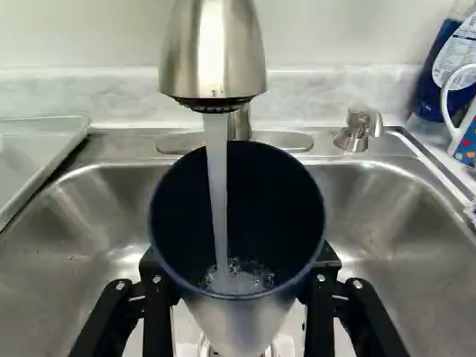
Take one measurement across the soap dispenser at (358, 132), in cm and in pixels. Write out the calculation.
Real size ≈ 6.4 cm
Endpoints: (350, 151), (371, 108)
Apparent size = sqrt((371 - 350)^2 + (151 - 108)^2) = 48 px
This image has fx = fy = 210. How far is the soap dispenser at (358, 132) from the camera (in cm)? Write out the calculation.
Depth = focal length * real size / apparent size = 210 * 6.4 / 48 = 28.0 cm
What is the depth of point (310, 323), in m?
0.098
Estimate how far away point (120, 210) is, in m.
0.352
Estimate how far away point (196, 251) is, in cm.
16.2
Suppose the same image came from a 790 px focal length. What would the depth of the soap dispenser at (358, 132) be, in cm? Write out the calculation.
Depth = focal length * real size / apparent size = 790 * 6.4 / 48 = 105.3 cm
